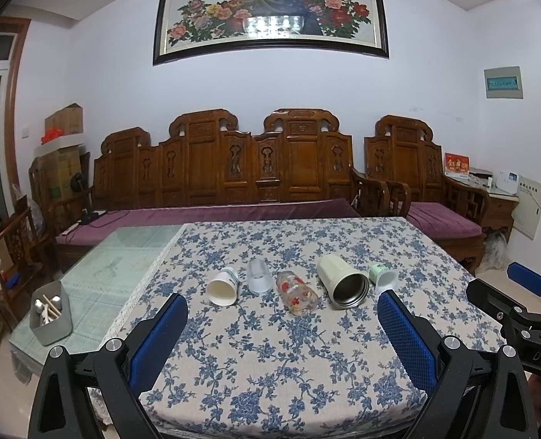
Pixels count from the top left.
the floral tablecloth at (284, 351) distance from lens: 0.4 meters
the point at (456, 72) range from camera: 1.3 meters
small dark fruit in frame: Nope
